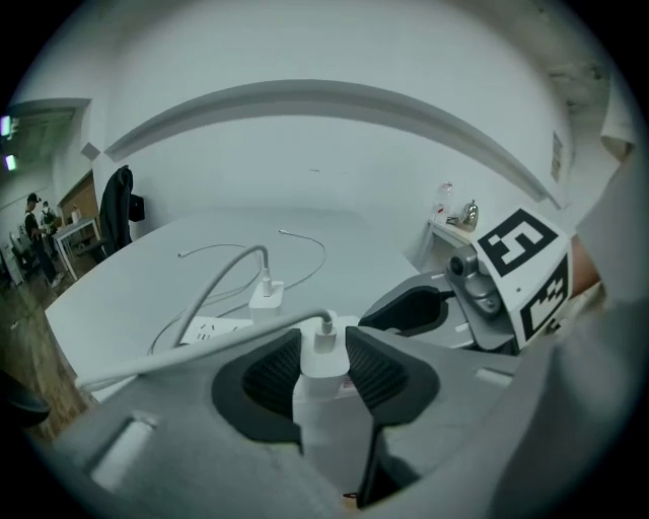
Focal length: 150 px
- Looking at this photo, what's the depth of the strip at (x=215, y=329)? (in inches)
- Approximately 6.0 in.
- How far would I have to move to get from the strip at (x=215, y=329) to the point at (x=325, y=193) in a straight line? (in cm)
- About 97.6 cm apart.
